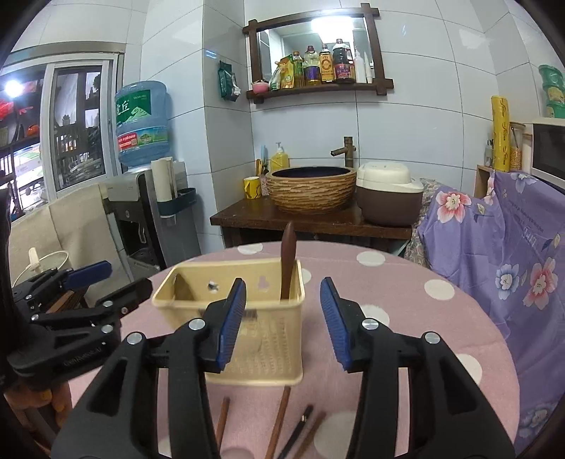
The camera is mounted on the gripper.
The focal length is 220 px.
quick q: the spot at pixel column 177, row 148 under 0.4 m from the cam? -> no
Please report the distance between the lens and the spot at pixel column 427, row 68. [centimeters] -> approx. 69.1 cm
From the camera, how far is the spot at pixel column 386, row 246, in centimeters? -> approx. 69.8 cm
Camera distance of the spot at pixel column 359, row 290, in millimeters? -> approx. 392 mm
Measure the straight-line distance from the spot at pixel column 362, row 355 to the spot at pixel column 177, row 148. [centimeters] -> approx. 108.6 cm
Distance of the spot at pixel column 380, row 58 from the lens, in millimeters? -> approx. 746 mm
